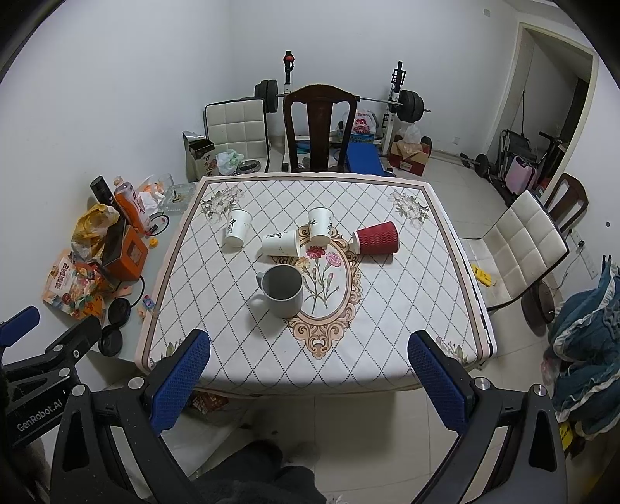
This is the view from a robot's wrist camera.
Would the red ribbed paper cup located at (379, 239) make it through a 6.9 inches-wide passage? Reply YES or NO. YES
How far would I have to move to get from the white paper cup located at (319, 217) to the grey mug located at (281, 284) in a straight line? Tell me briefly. 8.8 inches
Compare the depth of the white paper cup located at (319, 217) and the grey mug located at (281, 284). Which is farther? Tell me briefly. Farther: the white paper cup
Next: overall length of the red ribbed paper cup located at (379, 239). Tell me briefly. It's 4.8 inches long.
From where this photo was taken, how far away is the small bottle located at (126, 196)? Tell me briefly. The camera is 21.8 inches from the small bottle located at (126, 196).
